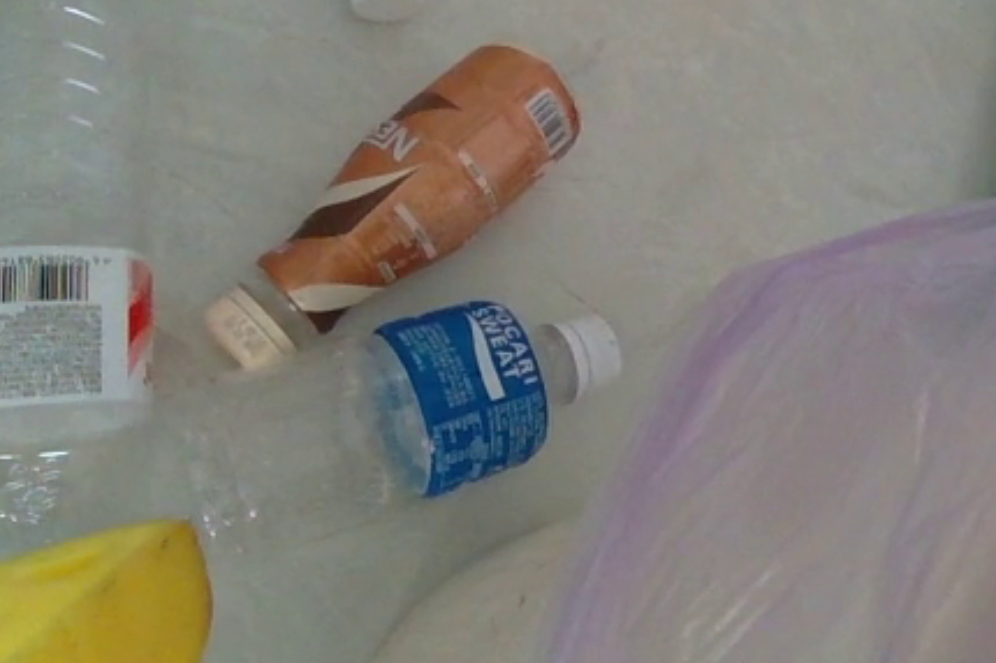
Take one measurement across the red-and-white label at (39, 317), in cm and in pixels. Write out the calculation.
True size ≈ 4.7 cm
Edge pixels: (39, 246), (39, 404)
Size in pixels = 404 - 246 = 158 px
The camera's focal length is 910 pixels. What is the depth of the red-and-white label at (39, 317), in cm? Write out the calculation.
Depth = focal length · true size / size in pixels = 910 · 4.7 / 158 = 27.1 cm
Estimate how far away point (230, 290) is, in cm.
33.0
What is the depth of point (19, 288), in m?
0.267
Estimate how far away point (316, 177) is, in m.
0.381
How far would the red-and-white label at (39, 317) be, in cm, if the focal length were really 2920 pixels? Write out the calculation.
Depth = focal length · true size / size in pixels = 2920 · 4.7 / 158 = 86.9 cm
